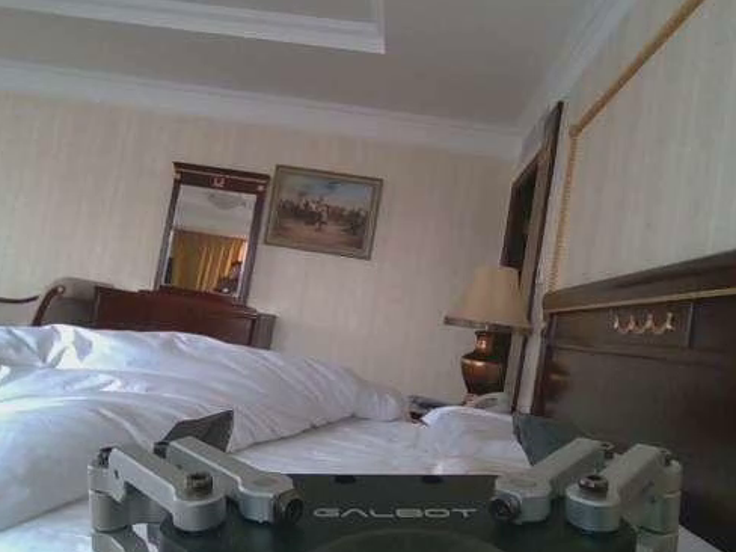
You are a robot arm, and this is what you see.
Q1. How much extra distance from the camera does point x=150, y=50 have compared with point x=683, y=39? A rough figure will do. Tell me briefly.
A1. About 2.2 meters.

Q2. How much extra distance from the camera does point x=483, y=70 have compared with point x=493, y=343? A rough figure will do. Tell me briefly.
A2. About 0.5 meters.

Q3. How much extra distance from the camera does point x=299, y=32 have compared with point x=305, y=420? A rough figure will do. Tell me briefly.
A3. About 1.7 meters.

